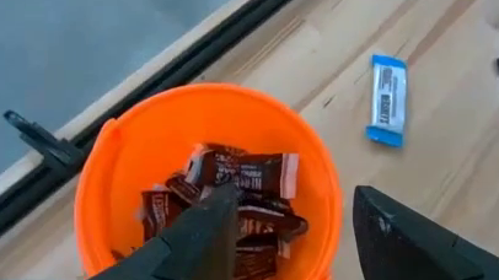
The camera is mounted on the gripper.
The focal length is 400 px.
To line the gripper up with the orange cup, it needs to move four centimetres left.
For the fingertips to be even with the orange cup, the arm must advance sixteen centimetres.
